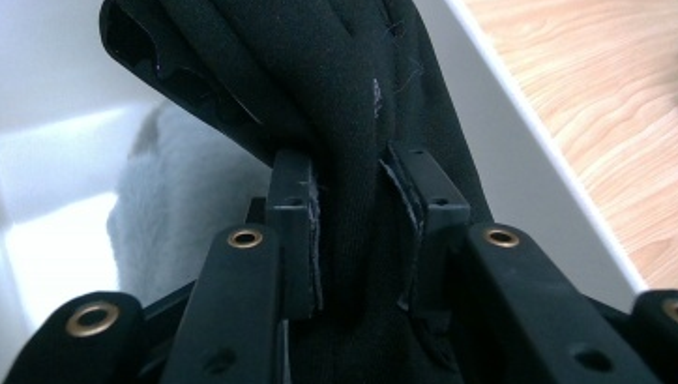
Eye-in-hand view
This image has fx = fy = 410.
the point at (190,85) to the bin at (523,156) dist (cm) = 14
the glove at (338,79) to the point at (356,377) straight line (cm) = 7
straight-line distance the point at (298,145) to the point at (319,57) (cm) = 2
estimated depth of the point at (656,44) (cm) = 47
